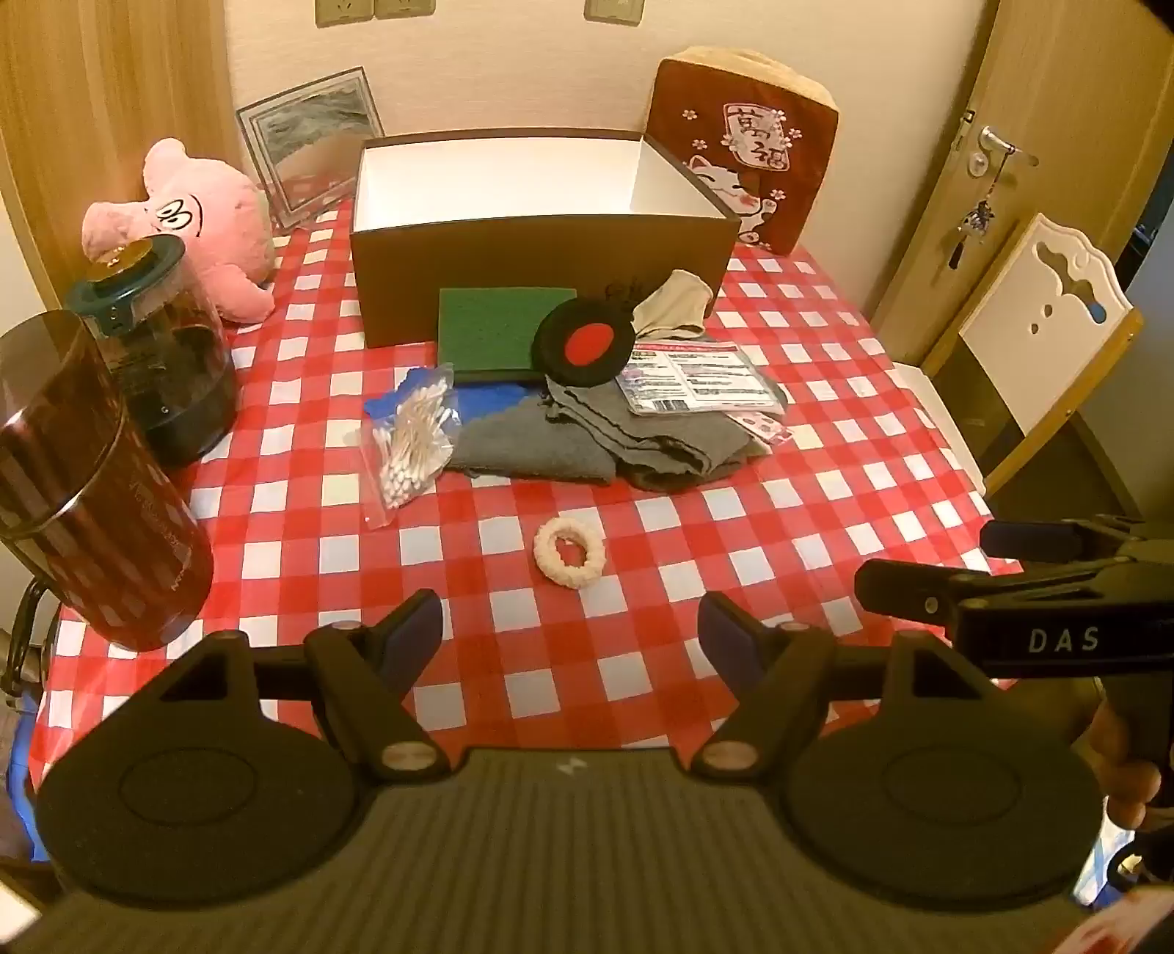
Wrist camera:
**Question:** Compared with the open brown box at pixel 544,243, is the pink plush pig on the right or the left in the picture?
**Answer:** left

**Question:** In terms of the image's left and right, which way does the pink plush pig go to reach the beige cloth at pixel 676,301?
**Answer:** right

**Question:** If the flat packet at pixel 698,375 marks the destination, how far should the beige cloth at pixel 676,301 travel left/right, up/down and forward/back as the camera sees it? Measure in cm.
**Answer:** 1.0 centimetres to the right, 7.2 centimetres down and 3.3 centimetres back

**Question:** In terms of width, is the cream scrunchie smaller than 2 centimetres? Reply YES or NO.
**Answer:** NO

